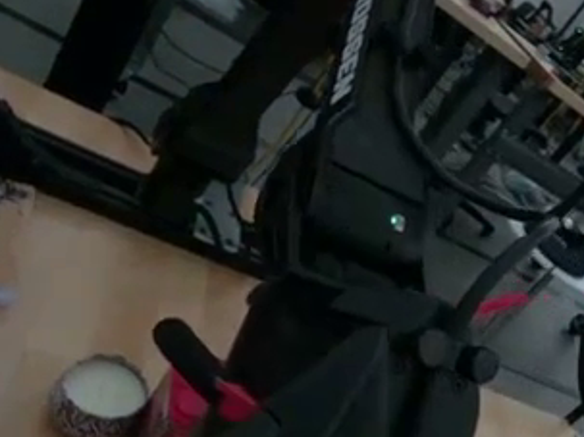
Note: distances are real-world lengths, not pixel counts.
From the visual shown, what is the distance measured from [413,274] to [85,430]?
288 millimetres

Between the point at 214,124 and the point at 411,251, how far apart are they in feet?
1.19

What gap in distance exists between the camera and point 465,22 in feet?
8.11

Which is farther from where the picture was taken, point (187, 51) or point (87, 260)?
point (187, 51)

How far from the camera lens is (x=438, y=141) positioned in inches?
108.48

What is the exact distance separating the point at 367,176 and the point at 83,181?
458mm

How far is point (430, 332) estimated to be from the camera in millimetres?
211

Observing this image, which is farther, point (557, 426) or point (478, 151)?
point (478, 151)

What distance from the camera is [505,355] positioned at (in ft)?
8.35

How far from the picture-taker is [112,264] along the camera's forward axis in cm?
63.6

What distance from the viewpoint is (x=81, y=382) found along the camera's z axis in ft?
1.55

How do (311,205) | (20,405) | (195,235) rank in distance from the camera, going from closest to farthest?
1. (311,205)
2. (20,405)
3. (195,235)

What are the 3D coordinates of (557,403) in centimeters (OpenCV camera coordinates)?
(111.4, 78.3, 245.0)

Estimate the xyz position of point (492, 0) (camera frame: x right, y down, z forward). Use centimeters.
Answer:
(94.0, -103.0, 286.2)

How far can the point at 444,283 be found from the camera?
2758 millimetres

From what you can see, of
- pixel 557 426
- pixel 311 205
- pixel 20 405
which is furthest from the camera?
pixel 557 426

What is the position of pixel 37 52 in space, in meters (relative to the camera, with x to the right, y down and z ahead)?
(-0.885, -0.590, 2.506)

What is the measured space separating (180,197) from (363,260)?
0.44 metres

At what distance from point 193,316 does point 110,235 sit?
0.12 m

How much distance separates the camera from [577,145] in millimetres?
2939

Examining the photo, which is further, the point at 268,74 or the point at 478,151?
the point at 478,151

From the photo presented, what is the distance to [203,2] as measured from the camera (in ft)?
9.57

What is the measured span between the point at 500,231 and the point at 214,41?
72.57 inches
